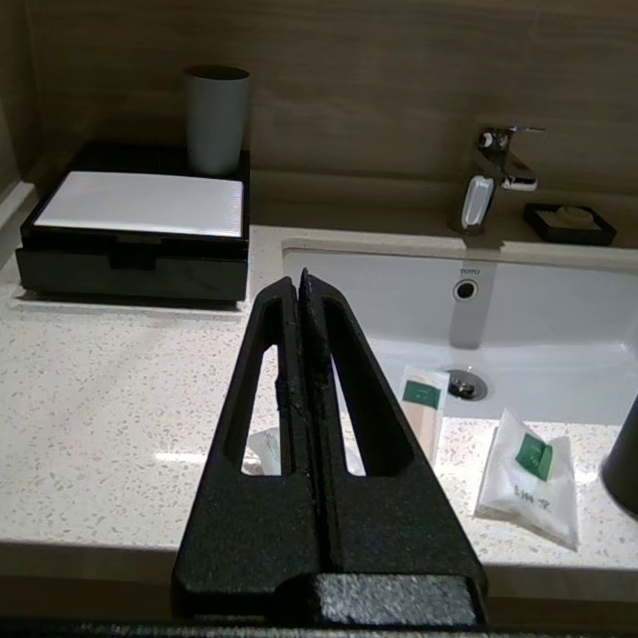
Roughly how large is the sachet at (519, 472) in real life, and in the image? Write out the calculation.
Real size ≈ 6.3 cm
Edge pixels: (485, 460), (575, 492)
Apparent size = √((575 − 485)² + (492 − 460)²) = 96 px
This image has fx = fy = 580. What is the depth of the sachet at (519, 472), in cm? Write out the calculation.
Distance from the camera = focal length × real size / apparent size = 580 × 6.3 / 96 = 38.1 cm
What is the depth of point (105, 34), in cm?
68.4
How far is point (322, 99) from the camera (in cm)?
71.9
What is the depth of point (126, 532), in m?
0.354
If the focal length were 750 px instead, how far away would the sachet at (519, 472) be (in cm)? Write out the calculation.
Distance from the camera = focal length × real size / apparent size = 750 × 6.3 / 96 = 49.2 cm
